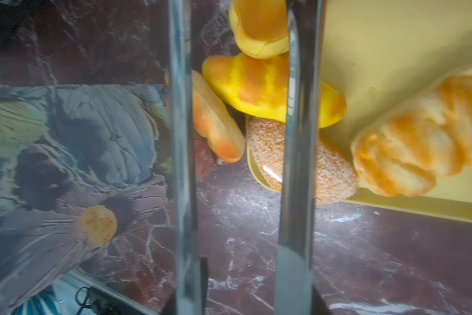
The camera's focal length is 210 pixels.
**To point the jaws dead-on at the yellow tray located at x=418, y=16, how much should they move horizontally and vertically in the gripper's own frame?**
Go 5.3 inches to the right and 3.9 inches up.

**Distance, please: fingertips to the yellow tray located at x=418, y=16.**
8.2 inches from the fingertips.

